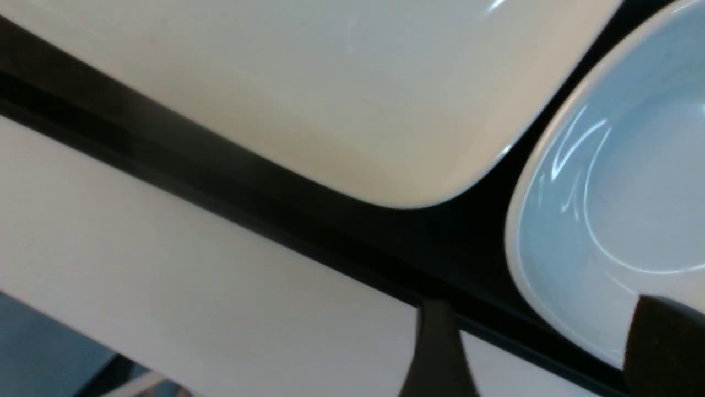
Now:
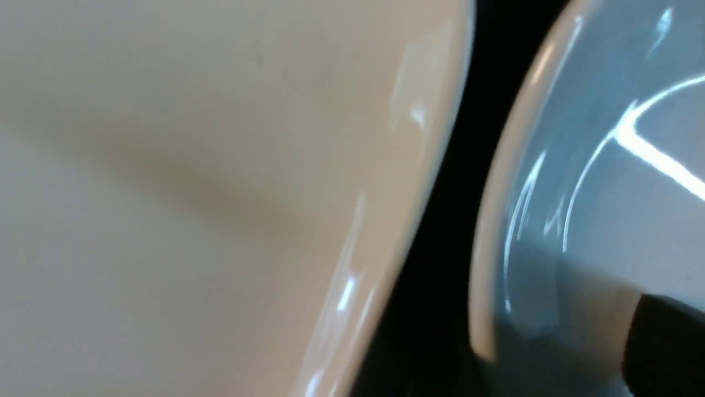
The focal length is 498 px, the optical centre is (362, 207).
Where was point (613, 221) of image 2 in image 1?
out of view
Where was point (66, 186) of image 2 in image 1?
out of view
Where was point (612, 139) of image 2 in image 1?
out of view
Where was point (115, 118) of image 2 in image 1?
out of view
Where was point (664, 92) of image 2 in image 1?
out of view
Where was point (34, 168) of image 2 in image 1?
out of view
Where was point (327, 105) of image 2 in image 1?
out of view
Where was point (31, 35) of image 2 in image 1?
out of view
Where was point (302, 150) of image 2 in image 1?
out of view
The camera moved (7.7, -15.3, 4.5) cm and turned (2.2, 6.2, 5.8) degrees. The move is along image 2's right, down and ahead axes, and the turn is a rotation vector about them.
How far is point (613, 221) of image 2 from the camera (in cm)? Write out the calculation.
Same point in image 1: out of view, so can't triangulate
Estimated depth: about 12.4 cm
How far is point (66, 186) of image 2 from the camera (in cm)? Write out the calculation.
Same point in image 1: out of view, so can't triangulate
Estimated depth: about 10.1 cm
